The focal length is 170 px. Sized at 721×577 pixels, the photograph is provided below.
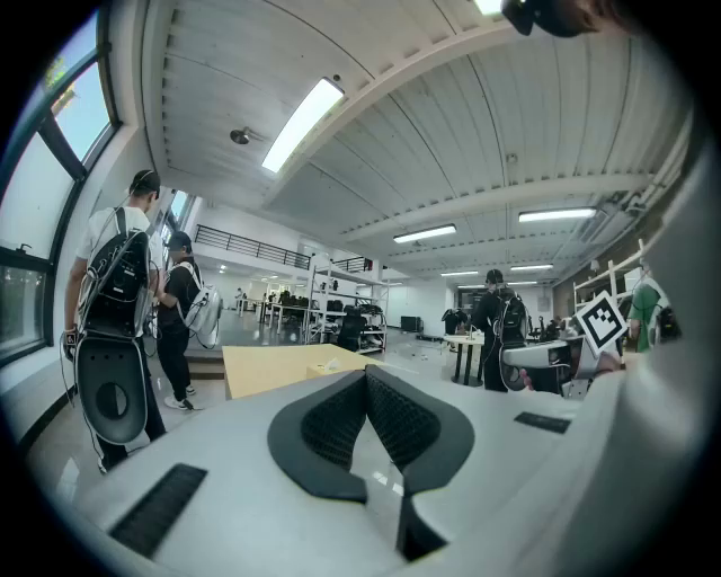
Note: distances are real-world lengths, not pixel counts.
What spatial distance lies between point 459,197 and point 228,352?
3140 millimetres

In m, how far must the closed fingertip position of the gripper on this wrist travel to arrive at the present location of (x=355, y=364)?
1.158

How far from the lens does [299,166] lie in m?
1.624

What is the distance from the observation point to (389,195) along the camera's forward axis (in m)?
2.349

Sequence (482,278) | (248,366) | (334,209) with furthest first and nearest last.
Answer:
(482,278)
(334,209)
(248,366)

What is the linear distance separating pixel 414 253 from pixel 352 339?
10.077 ft

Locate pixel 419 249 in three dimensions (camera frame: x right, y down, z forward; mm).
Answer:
(1564, -1002, 4380)

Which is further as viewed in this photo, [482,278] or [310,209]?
[482,278]

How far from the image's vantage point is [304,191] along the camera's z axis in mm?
2360

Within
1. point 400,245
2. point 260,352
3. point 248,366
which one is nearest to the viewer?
point 248,366

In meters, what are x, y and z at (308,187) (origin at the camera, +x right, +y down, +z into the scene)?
(-0.796, -1.486, 2.275)

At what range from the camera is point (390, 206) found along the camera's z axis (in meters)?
2.636

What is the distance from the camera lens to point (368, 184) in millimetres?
2144

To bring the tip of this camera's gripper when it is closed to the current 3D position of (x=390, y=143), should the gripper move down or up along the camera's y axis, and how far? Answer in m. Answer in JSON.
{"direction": "up", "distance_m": 1.554}

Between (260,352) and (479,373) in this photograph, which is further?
(479,373)

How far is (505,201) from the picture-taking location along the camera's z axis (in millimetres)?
1721

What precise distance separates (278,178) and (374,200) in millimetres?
1429

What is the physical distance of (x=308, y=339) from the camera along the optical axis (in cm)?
320.8

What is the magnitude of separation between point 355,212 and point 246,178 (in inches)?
73.09

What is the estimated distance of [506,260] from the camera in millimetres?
4245

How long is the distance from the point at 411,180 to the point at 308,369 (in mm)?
2360

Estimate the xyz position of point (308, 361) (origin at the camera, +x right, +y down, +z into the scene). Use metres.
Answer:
(-0.372, 0.520, 1.104)

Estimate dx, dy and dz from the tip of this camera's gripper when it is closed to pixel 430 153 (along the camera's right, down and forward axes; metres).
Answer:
(0.749, -1.506, 1.392)

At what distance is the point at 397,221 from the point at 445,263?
2971 millimetres

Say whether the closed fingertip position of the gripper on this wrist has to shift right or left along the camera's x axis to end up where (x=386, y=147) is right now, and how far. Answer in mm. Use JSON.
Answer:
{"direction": "right", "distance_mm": 265}

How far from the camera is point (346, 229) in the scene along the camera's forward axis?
3.593 meters

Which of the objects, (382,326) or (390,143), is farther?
(382,326)
